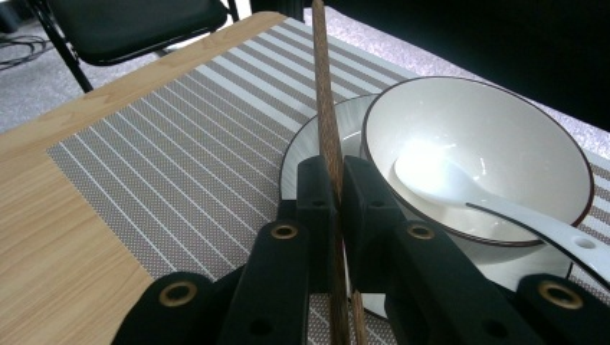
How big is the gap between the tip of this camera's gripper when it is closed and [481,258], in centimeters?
8.1

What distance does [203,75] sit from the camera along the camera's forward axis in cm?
31.9

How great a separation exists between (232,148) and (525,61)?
3.391 ft

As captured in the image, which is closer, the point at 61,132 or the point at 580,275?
the point at 580,275

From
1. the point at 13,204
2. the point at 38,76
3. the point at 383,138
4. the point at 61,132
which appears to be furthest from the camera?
the point at 38,76

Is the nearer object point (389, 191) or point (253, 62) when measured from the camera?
point (389, 191)

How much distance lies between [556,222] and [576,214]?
0.018m

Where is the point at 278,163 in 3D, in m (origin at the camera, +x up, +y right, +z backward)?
(0.008, -0.021, -0.248)

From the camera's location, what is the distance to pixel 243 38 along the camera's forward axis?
36.5 centimetres

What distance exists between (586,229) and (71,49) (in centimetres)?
93.6

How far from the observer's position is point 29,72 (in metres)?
1.321

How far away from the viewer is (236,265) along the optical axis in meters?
0.197

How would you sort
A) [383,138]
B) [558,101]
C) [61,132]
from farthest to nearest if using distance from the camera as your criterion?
[558,101] > [61,132] > [383,138]

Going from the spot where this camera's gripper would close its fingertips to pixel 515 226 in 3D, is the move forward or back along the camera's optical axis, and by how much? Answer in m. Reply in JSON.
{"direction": "forward", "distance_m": 0.028}

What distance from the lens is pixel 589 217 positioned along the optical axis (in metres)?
0.220

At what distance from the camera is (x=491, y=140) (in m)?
0.192

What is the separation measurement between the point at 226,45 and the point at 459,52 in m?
0.965

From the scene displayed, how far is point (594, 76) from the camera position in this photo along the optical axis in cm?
84.3

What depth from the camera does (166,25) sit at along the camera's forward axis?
0.728 m

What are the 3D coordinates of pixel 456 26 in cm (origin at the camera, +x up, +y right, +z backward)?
(47.4, 49.1, -100.4)

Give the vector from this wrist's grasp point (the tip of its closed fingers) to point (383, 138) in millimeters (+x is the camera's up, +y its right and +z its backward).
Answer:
(29, 39, -80)

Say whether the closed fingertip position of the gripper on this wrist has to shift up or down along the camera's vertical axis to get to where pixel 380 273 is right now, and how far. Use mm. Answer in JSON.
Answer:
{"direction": "down", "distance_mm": 19}

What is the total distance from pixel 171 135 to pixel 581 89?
1.109m

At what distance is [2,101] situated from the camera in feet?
3.952

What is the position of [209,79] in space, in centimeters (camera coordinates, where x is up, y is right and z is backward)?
(9.4, -9.7, -31.5)

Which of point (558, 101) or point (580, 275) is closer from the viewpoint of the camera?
point (580, 275)

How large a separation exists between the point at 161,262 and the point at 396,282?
0.170 metres
